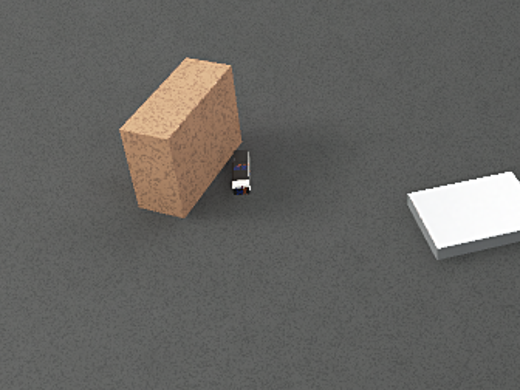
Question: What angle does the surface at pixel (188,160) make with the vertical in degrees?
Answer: 0

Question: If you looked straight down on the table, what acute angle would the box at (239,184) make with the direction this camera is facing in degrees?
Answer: 4

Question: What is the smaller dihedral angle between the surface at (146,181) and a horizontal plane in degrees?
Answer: 90

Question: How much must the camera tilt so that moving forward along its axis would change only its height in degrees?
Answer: 50

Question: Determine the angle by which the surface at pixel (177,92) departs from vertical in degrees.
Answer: 90

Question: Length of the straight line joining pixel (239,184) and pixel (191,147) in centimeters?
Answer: 7

